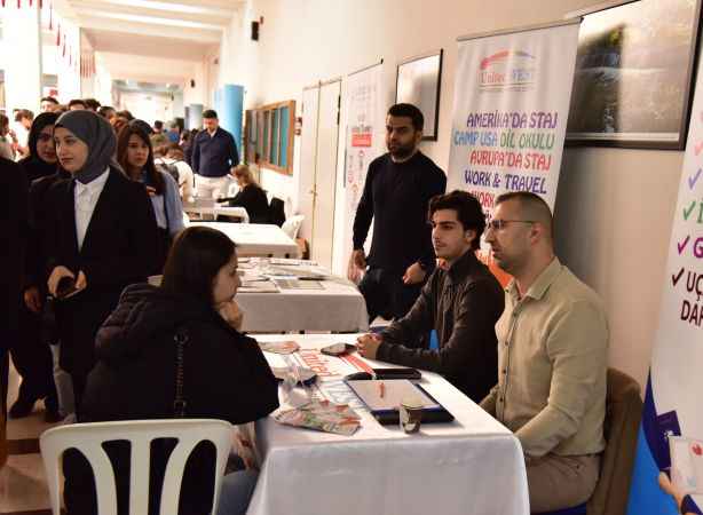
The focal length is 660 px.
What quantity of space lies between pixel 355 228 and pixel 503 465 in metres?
2.58

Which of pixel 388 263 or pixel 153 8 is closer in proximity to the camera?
pixel 388 263

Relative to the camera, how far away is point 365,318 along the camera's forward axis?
3.29 m

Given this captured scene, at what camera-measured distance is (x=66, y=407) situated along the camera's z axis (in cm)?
305

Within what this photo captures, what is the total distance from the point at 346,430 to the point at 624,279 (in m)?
1.34

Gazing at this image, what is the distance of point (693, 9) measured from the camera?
2.12 meters

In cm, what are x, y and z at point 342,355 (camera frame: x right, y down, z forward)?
(-3, 32, 220)

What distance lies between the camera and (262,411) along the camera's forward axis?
5.25 ft

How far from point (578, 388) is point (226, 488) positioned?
0.98m

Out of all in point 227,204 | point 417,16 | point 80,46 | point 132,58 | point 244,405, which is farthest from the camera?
point 132,58

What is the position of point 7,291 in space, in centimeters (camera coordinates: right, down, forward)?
(-117, 11, 226)

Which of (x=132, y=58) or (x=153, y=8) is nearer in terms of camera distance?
(x=153, y=8)

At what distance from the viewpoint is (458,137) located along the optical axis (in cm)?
330

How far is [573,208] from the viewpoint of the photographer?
274 cm

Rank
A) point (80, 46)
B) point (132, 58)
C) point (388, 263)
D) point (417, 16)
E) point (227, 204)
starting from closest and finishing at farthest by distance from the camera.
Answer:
point (388, 263), point (417, 16), point (227, 204), point (80, 46), point (132, 58)

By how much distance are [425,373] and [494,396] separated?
12.3 inches

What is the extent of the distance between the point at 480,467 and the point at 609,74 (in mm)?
1637

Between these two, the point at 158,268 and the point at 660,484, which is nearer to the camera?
the point at 660,484

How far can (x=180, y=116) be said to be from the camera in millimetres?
38062

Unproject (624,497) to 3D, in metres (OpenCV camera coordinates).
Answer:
(0.81, 0.71, 1.97)

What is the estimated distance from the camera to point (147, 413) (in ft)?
4.93

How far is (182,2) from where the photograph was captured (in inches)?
463

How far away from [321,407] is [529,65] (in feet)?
5.93
